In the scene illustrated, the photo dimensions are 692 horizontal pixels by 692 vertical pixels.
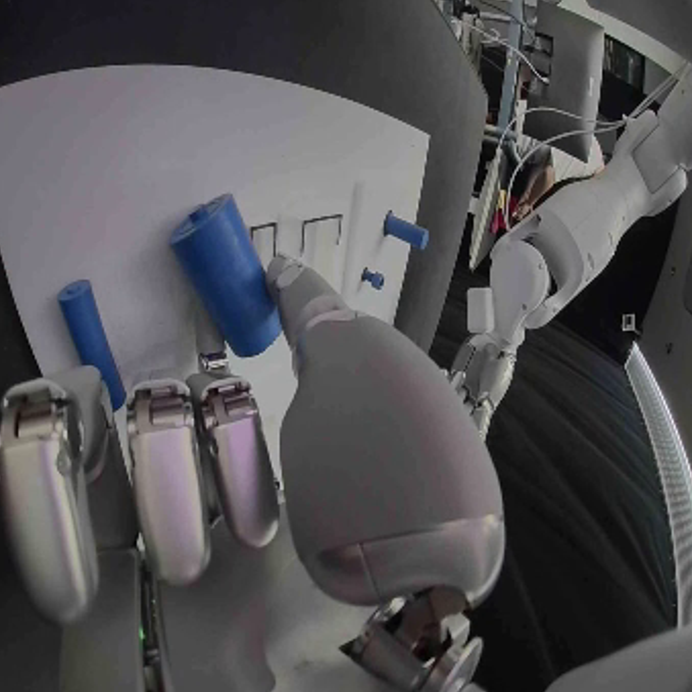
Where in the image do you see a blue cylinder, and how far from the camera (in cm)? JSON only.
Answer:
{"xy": [225, 276], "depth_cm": 11.1}

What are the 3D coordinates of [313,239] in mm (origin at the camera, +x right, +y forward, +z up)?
(-23, 194, 62)

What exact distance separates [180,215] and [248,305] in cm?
4.9

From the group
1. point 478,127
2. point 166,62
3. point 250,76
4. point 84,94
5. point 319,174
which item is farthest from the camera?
point 478,127

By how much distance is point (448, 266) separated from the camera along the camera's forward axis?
2.223ft

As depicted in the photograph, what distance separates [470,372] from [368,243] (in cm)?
23.3

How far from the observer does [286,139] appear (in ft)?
0.475

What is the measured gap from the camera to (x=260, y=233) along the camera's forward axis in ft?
0.497

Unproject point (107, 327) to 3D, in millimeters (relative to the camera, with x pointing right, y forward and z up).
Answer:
(-109, 94, 7)

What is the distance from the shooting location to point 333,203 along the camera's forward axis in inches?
7.91

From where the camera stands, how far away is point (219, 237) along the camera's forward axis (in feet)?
0.343

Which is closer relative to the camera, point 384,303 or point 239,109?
point 239,109

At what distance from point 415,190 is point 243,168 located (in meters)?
0.255

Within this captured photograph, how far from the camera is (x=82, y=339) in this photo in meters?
0.076

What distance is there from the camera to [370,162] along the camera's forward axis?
22.4 centimetres

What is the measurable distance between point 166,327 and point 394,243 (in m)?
0.265

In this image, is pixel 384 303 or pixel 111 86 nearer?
pixel 111 86

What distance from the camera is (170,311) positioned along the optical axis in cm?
12.1
